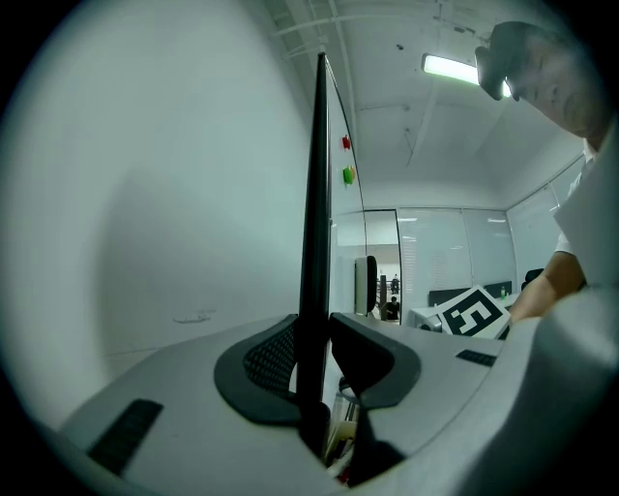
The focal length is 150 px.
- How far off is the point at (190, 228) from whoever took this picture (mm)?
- Roughly 342 millimeters.
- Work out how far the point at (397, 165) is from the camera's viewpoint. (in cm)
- Roughly 225.2 centimeters.
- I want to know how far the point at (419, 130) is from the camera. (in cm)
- Roughly 158.2 centimeters.
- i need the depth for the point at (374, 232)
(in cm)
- Roughly 227.6 centimeters.
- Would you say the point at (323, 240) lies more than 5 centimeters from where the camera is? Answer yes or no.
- Yes.
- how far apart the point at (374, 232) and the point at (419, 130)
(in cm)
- Roughly 182.2 centimeters.
